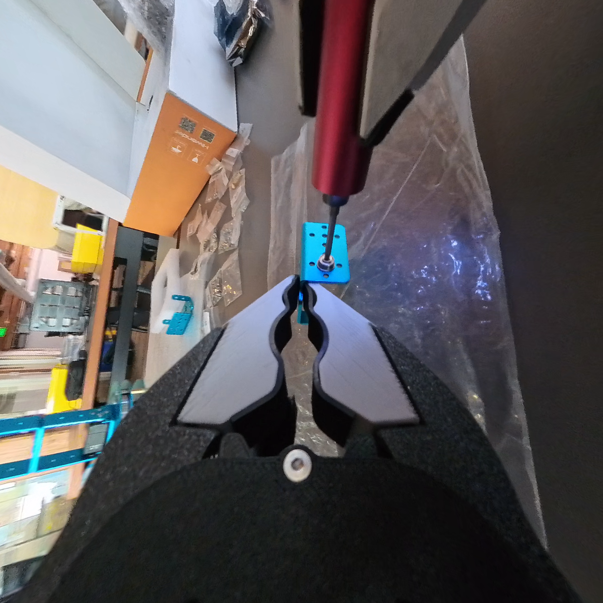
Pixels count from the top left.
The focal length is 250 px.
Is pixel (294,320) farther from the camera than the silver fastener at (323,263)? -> Yes.
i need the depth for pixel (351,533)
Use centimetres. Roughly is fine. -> Estimated at 4 centimetres.
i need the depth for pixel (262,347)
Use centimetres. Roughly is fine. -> It's roughly 9 centimetres from the lens.
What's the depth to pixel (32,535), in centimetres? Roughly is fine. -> Roughly 277 centimetres.
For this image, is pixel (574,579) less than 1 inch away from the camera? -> No.
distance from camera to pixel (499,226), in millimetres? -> That's 113 millimetres.
